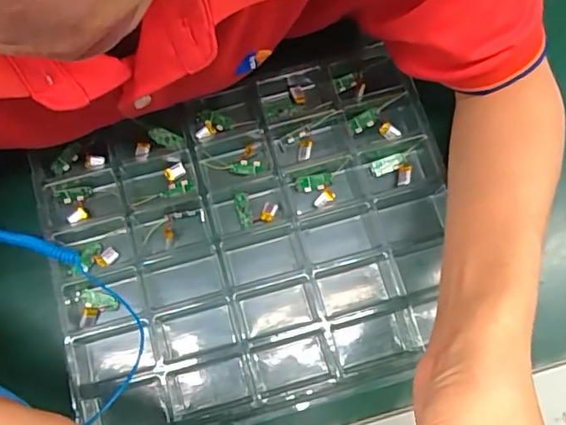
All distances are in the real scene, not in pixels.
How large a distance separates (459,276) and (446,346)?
45mm

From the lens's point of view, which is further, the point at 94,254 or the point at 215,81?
the point at 94,254

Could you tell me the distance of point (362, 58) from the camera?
451 mm

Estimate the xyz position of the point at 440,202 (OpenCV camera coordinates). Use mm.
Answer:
(117, -7, 418)

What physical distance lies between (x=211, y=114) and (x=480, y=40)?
0.20 m

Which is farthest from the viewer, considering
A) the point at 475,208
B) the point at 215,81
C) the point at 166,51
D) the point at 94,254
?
the point at 94,254

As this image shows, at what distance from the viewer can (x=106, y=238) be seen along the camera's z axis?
15.82 inches

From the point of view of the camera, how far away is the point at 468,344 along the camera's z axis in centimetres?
23.8

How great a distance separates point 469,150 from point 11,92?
0.880 ft

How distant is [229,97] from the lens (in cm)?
43.3

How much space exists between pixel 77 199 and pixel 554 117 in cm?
33.2

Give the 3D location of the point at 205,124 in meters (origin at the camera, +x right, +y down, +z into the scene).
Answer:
(-0.060, -0.068, 0.426)

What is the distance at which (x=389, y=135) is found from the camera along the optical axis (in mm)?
430

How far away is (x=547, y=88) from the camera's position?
1.181ft

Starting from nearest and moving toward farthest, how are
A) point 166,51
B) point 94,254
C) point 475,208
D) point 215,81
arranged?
1. point 166,51
2. point 475,208
3. point 215,81
4. point 94,254

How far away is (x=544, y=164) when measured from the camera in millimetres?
324

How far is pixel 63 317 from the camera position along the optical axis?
374mm

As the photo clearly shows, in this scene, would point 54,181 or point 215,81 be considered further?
point 54,181

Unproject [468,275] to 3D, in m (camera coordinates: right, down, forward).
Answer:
(0.090, 0.031, 0.275)

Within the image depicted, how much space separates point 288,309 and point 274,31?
192 millimetres

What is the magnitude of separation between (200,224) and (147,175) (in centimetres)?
5.6

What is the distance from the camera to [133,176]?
41.4 centimetres

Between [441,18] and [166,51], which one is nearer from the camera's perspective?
[166,51]
